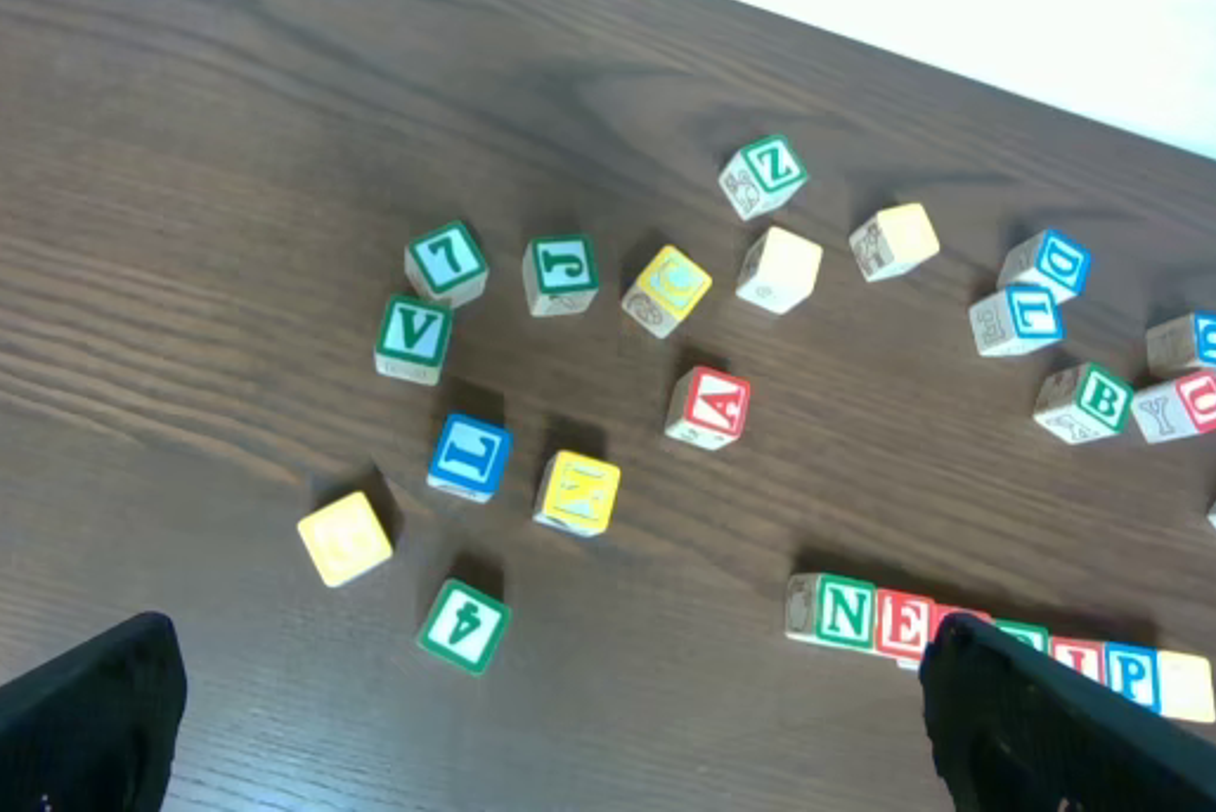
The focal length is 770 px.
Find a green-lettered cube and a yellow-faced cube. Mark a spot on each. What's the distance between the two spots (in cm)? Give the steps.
Green-lettered cube: pixel (464, 623), depth ~ 32.1 cm
Yellow-faced cube: pixel (344, 538), depth ~ 32.1 cm
Gap across the image ~ 6.2 cm
Depth gap = 32.1 - 32.1 = 0.0 cm
Distance = sqrt(gap across the image**2 + depth gap**2) = sqrt(6.2**2 + 0.0**2) = 6.2 cm
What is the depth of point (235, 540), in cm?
34.1
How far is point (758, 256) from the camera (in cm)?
40.2
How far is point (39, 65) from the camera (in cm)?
38.5
